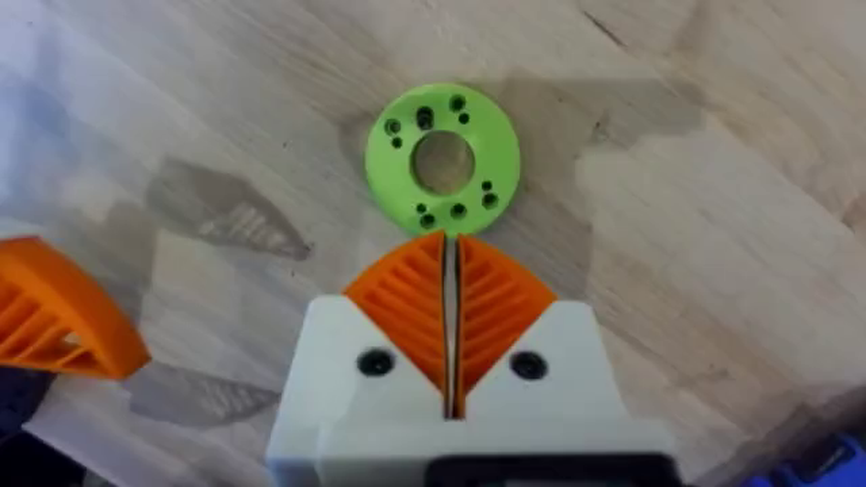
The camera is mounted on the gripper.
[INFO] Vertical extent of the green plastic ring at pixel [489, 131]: 2.0 centimetres
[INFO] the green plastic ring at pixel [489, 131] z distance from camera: 27.5 centimetres
